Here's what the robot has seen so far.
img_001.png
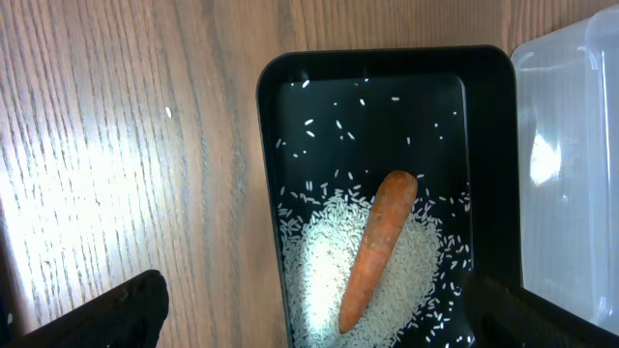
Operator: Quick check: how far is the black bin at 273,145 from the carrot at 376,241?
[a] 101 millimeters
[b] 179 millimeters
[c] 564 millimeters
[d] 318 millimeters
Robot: a
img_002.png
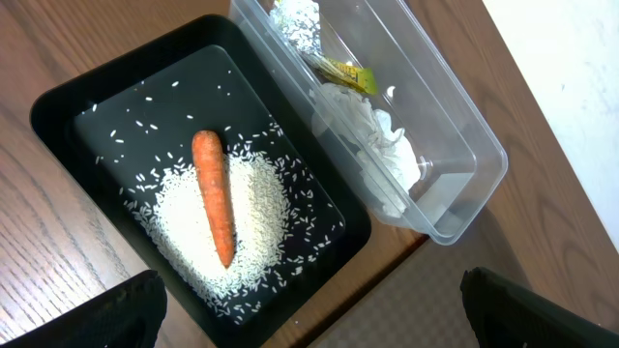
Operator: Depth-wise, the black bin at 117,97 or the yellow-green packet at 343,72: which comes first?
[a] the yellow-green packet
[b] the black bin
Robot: b
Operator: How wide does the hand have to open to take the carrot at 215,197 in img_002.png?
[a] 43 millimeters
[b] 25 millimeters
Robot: b
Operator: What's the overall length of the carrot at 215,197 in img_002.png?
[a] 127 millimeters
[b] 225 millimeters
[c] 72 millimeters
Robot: a
